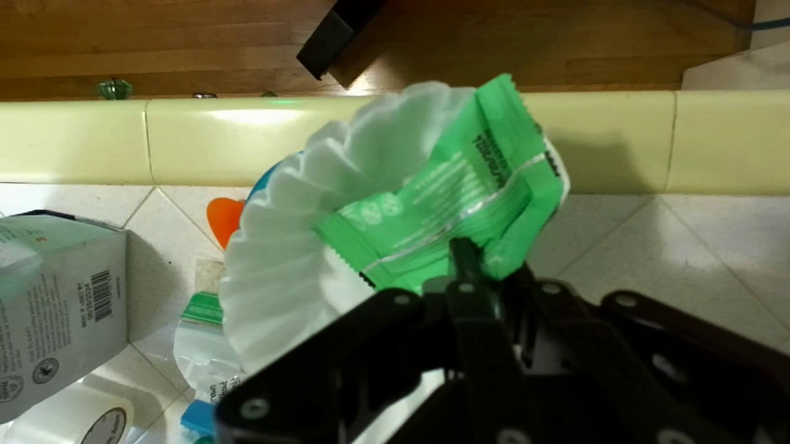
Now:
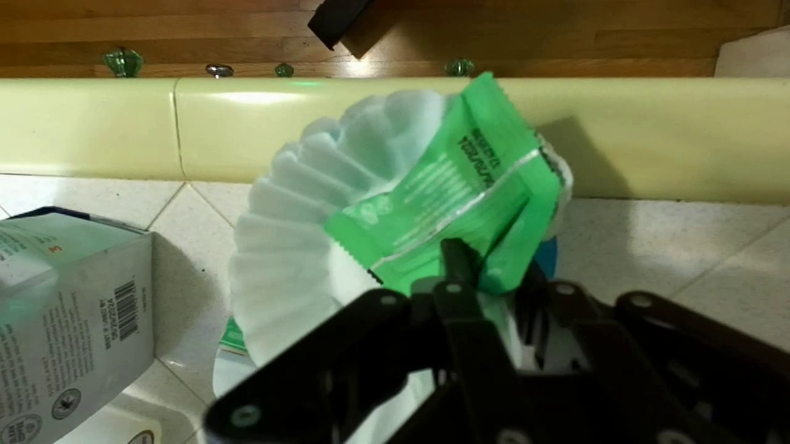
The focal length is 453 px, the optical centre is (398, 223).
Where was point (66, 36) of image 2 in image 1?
[73, 70]
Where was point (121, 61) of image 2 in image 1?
[112, 90]
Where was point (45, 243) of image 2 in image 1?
[33, 235]
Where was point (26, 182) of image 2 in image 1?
[21, 189]
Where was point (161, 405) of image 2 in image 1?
[133, 386]
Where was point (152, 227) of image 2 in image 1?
[127, 225]
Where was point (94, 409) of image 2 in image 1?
[71, 380]
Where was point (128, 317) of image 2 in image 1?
[102, 301]
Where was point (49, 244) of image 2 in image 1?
[36, 235]
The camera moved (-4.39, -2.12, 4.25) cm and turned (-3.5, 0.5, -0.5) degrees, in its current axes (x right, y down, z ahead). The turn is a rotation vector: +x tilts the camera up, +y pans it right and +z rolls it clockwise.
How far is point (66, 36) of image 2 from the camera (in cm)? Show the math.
Same point in image 1: (73, 70)
Lens distortion: small
Without the rotation = (73, 70) rotated by (3.5, -0.5, 0.5) degrees = (61, 34)
Parallax in x = 61 - 66 = -5 px, too small to triangulate
Depth ≈ 121.0 cm
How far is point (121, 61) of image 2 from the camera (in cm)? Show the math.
Same point in image 1: (112, 90)
Lens distortion: small
Without the rotation = (112, 90) rotated by (3.5, -0.5, 0.5) degrees = (102, 56)
Parallax in x = 102 - 121 = -19 px
Pixels from centre = 102 - 398 = -296 px
Depth = (focal length × move right - pixels from centre × move ahead) / parallax = (453 × (-4.39) - (-296) × 4.25) / (-19) = (-1988.67 - (-1258)) / (-19) = -730.67 / (-19) = 38.5 cm
